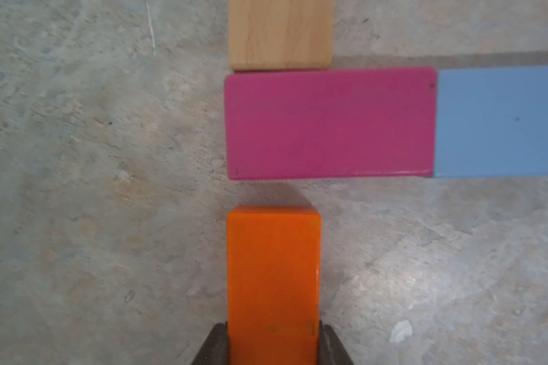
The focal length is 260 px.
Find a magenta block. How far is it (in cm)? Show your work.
Pixel: (334, 122)
Opposite edges: (226, 125), (434, 121)
Apparent size = sqrt((434 - 226)^2 + (125 - 121)^2) = 208 px
True size: about 6.4 cm
Depth = focal length * true size / apparent size = 260 * 6.4 / 208 = 8.0 cm
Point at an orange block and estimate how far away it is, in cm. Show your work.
Pixel: (290, 344)
Opposite edges: (228, 307), (317, 307)
Apparent size = 317 - 228 = 89 px
True size: about 2.8 cm
Depth = focal length * true size / apparent size = 260 * 2.8 / 89 = 8.2 cm
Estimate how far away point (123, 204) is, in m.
0.090
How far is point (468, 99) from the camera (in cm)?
7.8
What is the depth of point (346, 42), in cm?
8.4
